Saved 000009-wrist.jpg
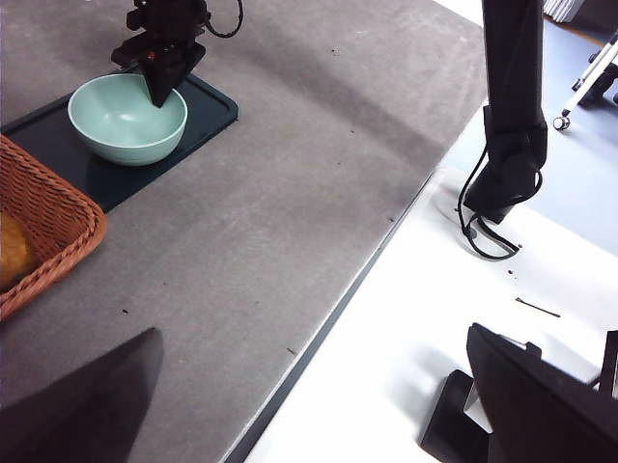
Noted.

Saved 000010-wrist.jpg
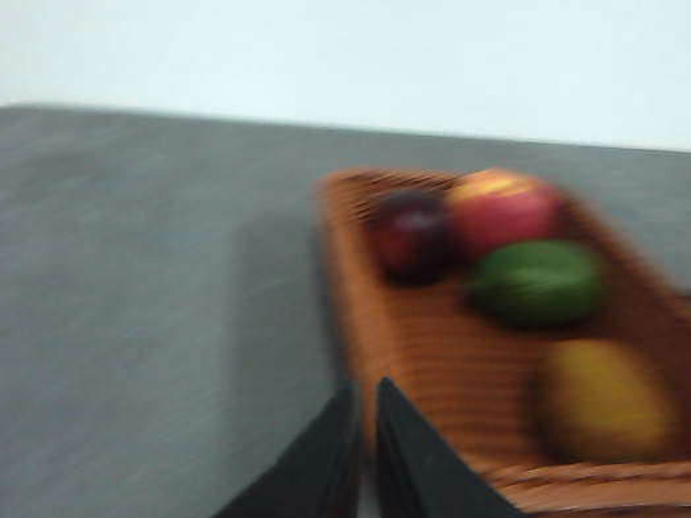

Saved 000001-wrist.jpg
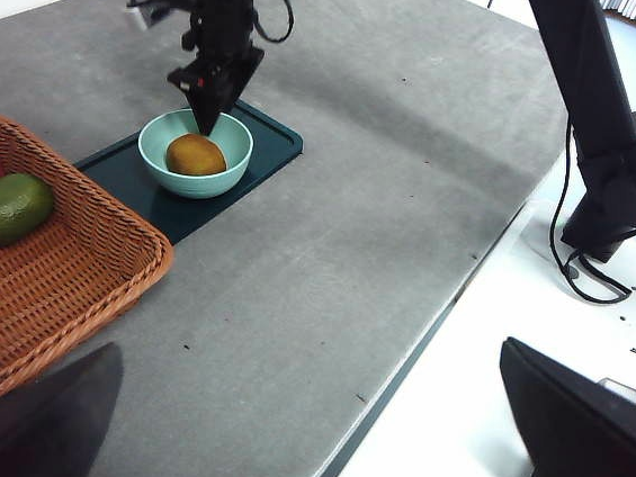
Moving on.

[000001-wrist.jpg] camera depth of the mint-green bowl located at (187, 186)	0.54 metres.
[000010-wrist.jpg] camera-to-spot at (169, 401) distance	0.31 metres.
